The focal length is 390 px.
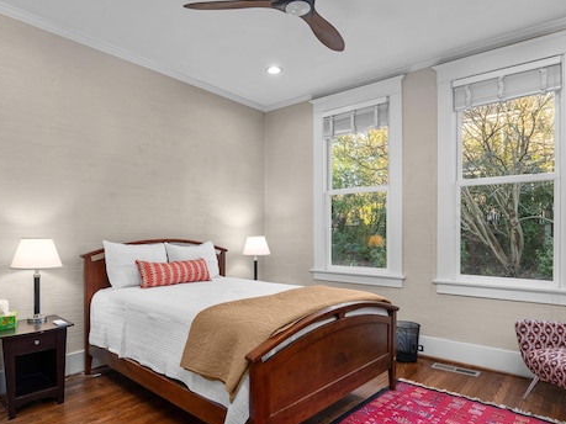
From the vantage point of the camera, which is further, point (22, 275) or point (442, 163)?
point (442, 163)

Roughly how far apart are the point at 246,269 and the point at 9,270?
8.84 feet

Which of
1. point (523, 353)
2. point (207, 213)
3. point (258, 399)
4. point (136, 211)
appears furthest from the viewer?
point (207, 213)

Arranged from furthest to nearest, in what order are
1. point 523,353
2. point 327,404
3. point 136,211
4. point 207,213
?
1. point 207,213
2. point 136,211
3. point 523,353
4. point 327,404

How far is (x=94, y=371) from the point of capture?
3.21 metres

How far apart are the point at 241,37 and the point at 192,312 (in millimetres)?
2425

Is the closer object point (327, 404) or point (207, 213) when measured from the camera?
point (327, 404)

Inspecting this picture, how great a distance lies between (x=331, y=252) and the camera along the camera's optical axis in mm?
4704

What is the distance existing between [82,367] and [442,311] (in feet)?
11.0

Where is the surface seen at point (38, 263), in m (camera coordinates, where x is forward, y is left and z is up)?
(2.63, 1.75, -0.37)

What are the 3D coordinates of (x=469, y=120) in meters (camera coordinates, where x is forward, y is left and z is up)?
(3.82, -1.75, 0.86)

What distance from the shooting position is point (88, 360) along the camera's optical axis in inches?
125

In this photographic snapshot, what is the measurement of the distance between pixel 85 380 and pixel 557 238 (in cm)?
407

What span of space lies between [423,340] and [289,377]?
7.55 feet

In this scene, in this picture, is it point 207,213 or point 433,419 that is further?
point 207,213

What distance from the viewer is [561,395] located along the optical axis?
294 centimetres

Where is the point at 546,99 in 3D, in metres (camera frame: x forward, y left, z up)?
(3.46, -2.22, 0.94)

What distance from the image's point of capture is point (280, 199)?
16.8 ft

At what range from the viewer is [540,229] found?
3.44m

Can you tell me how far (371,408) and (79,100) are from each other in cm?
344

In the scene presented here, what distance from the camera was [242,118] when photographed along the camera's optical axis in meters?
4.98

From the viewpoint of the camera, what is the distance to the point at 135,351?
2596mm

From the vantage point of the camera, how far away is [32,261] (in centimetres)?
261
